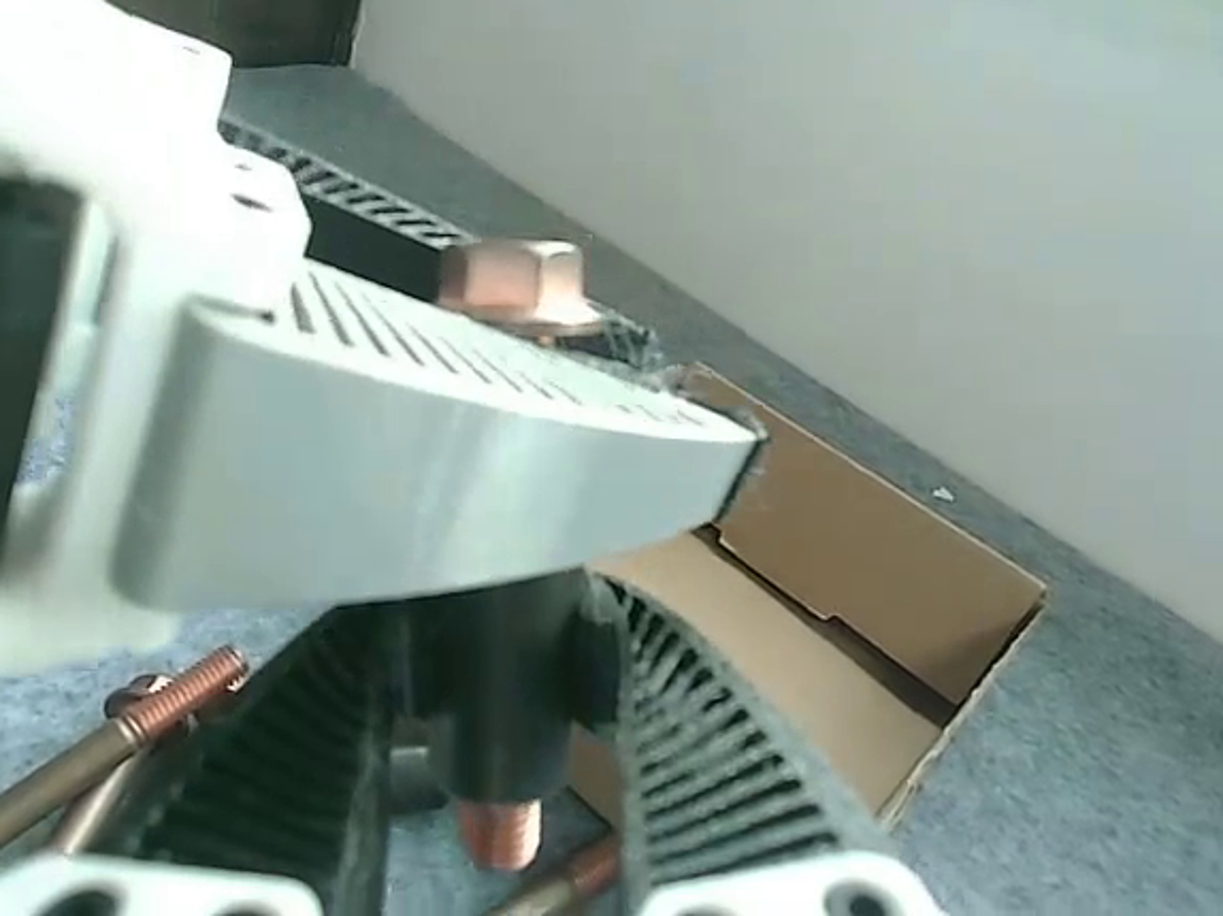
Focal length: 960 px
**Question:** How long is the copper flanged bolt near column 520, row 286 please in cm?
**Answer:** It's about 1.6 cm long.

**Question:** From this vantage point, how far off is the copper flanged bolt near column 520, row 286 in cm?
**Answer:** About 10.4 cm.

